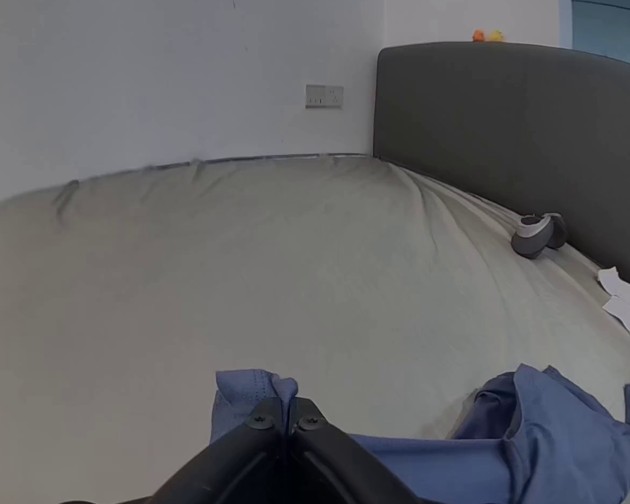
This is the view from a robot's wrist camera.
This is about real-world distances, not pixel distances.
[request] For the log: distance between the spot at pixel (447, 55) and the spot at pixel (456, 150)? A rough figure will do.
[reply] about 331 millimetres
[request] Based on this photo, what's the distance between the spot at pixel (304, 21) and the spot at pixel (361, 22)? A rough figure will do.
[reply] about 270 millimetres
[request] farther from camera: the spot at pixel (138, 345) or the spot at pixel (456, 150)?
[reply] the spot at pixel (456, 150)
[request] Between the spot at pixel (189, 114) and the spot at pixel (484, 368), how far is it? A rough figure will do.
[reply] about 1164 millimetres
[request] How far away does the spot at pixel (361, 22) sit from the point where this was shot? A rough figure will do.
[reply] about 1089 millimetres
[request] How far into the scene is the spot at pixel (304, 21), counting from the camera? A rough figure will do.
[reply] about 1003 millimetres
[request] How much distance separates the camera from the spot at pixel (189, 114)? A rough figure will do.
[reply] about 1008 millimetres
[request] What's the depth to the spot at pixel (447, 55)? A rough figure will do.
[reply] about 837 millimetres
